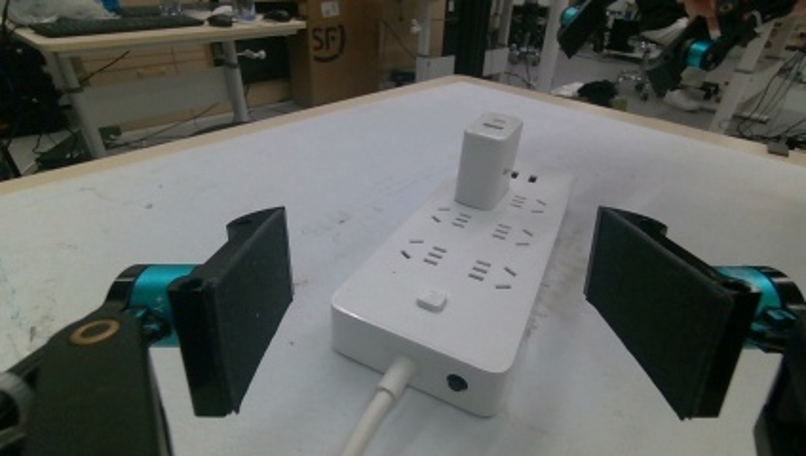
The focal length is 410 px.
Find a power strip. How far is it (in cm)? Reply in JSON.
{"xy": [434, 303], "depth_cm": 18.8}
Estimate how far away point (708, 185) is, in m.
0.381
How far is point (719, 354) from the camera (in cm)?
6.8
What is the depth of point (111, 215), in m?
0.300
